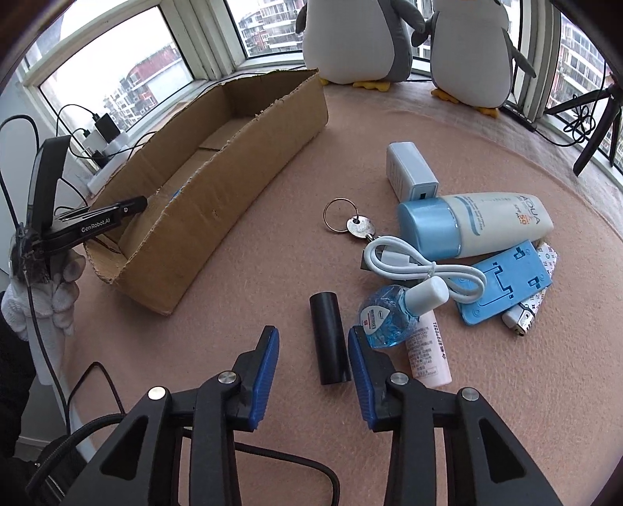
The box at 234,164 and the blue stand at 506,284 are 19.9 centimetres apart.
Measured from the camera, the sunscreen bottle at 487,224 is 12.1 centimetres away.
The sunscreen bottle at 487,224 and the white charger at 411,171 sit about 6.0 centimetres from each other.
The image puts the blue drop bottle at 384,319 at a depth of 11.4 centimetres.
In camera coordinates, the box at 234,164 has a depth of 15.0 centimetres.
Comparing the black cylinder at 329,339 with the key at 358,226, the nearer to the camera is the black cylinder.
The distance between the camera and the blue stand at 506,284 comes out to 11.7 centimetres.
Checking the point at 423,138 against the white charger at 411,171, the one with less depth is the white charger at 411,171.
